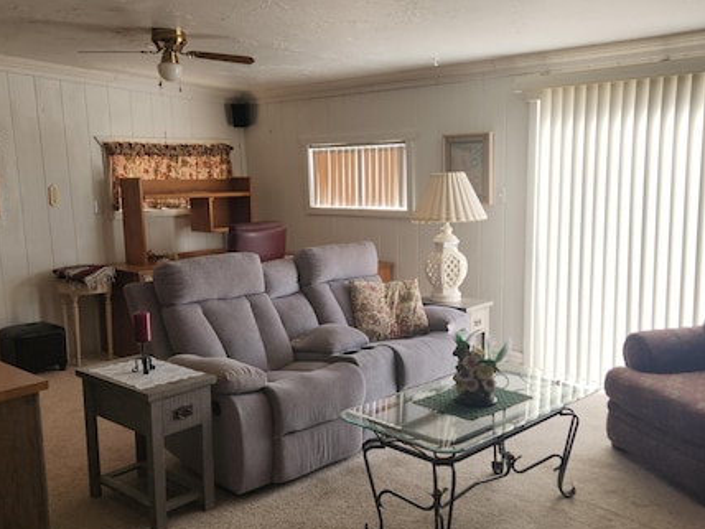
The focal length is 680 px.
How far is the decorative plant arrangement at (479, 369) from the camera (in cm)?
291.4
